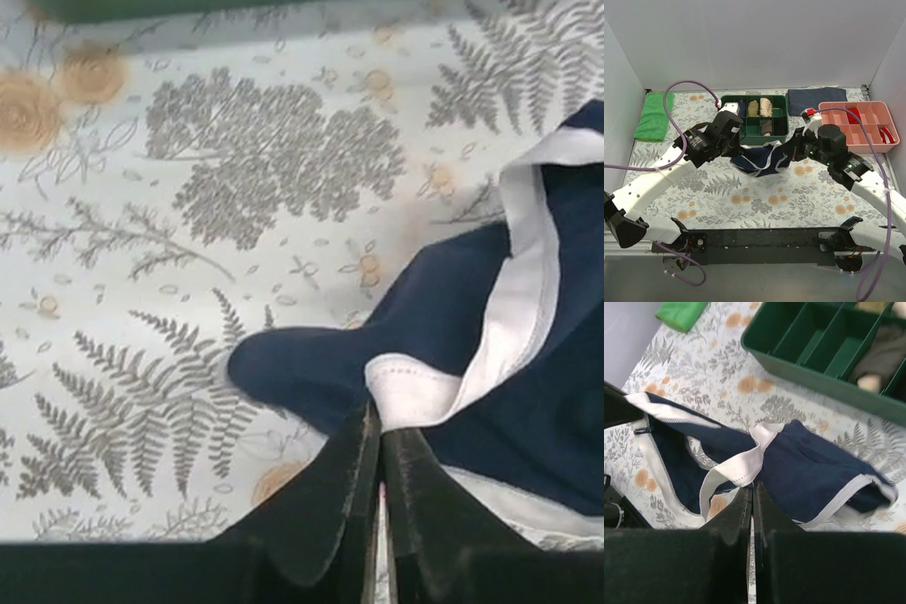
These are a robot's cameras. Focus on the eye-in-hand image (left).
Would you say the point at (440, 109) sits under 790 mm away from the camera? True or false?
true

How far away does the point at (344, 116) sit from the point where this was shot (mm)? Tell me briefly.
Looks like 374 mm.

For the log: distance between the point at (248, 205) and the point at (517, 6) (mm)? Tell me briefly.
The distance is about 180 mm.

